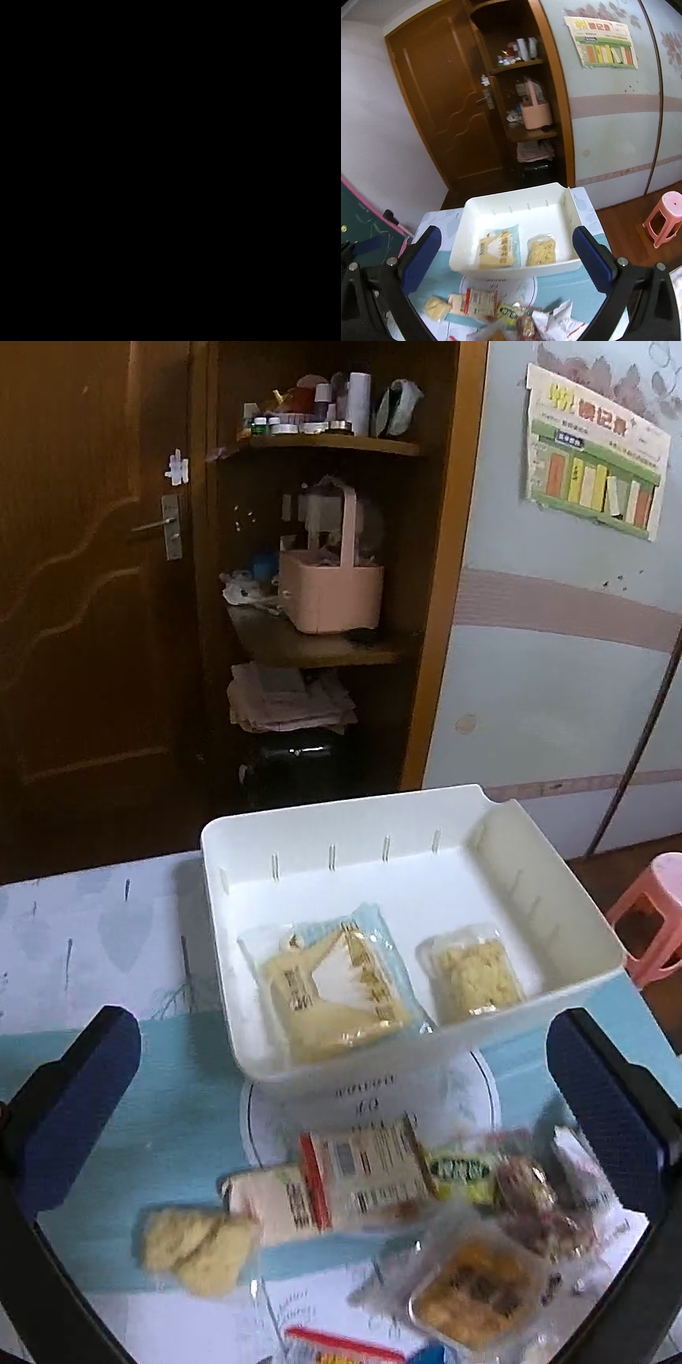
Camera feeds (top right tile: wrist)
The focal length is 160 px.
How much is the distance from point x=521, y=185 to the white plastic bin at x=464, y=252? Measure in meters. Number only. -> 1.292
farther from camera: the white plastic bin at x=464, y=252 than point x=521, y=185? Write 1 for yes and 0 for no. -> 0
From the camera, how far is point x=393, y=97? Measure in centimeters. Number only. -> 108.5
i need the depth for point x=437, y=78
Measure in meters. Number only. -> 1.184
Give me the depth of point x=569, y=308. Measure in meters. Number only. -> 0.200
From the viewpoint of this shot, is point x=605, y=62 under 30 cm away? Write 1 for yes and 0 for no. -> 0
